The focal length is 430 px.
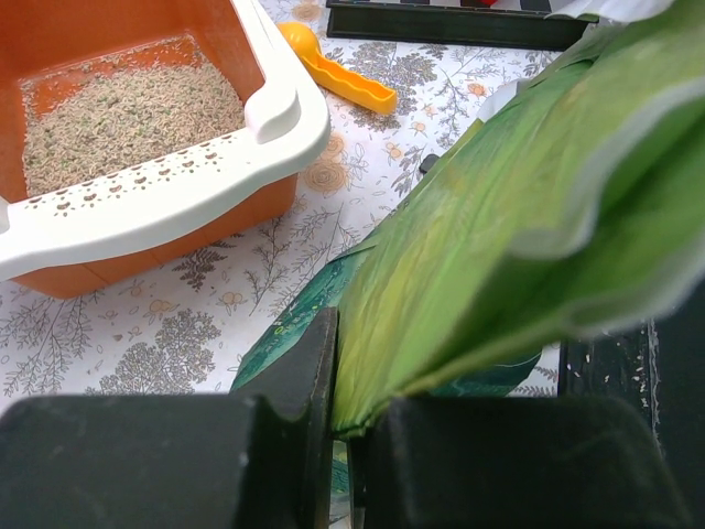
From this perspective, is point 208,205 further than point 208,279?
No

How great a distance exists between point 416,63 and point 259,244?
30.3 cm

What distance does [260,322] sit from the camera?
1.149ft

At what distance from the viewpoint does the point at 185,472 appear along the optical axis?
0.103ft

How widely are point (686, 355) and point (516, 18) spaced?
40.3 cm

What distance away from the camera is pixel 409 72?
50.4 cm

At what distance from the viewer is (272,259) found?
379 millimetres

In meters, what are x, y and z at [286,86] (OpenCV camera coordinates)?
(-0.040, -0.127, 0.301)

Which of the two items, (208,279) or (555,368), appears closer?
(555,368)

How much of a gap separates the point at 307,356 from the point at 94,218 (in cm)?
22.1

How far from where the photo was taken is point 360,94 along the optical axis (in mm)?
452

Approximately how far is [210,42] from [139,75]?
0.09 metres

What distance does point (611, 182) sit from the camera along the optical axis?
1.87 inches

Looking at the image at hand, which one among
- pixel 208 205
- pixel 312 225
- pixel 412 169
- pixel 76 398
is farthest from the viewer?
pixel 412 169

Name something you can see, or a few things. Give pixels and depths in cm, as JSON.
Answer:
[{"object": "litter", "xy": [121, 116], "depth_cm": 41.3}, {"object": "yellow scoop", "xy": [336, 72], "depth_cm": 47.0}]

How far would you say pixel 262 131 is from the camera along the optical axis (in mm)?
289

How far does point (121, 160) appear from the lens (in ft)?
1.29

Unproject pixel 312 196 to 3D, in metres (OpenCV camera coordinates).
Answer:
(-0.030, -0.068, 0.413)
